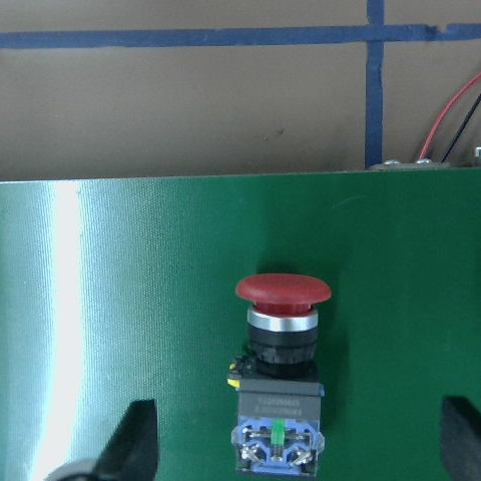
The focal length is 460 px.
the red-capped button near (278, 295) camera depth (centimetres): 19
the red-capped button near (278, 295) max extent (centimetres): 4
